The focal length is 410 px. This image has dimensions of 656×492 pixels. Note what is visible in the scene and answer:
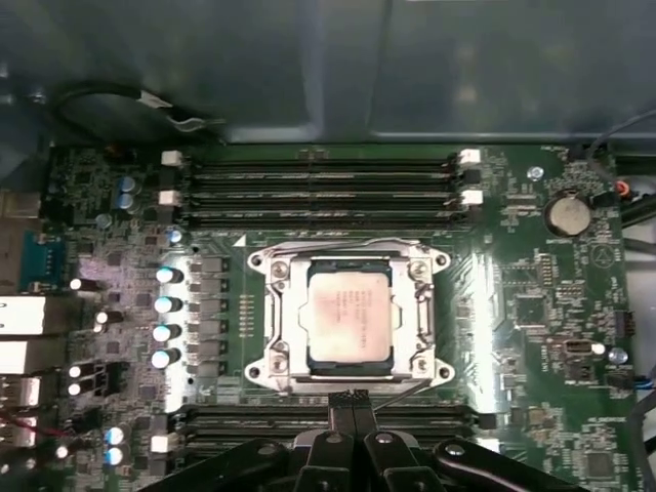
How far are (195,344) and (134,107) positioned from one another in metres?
0.115

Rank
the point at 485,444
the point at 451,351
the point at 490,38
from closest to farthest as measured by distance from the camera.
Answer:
the point at 490,38 < the point at 485,444 < the point at 451,351

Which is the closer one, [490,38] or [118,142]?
[490,38]

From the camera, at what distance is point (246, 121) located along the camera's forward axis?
201 millimetres

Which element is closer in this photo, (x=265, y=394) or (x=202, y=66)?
(x=202, y=66)

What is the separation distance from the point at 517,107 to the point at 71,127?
19.9cm

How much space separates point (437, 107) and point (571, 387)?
152 millimetres

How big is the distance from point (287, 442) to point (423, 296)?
97 millimetres

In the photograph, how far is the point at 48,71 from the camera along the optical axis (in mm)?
153

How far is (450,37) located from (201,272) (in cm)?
15.2

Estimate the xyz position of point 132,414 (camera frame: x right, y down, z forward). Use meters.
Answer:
(-0.096, 0.082, 0.200)

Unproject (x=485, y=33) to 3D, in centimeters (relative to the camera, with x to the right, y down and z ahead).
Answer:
(5.2, -7.1, 13.2)

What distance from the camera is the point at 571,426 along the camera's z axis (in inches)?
7.79

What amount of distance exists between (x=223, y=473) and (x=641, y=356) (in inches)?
8.92

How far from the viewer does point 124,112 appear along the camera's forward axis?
18.4 centimetres

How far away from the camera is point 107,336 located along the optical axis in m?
0.205

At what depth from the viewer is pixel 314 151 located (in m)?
0.216

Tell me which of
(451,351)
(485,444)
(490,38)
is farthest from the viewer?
(451,351)

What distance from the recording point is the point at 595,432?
19.8 cm

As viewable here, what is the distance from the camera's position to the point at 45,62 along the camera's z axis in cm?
14.8

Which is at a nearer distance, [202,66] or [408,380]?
[202,66]

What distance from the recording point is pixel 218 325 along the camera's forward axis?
19.8 centimetres

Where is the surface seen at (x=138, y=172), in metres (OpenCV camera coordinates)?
(-0.100, -0.042, 0.217)
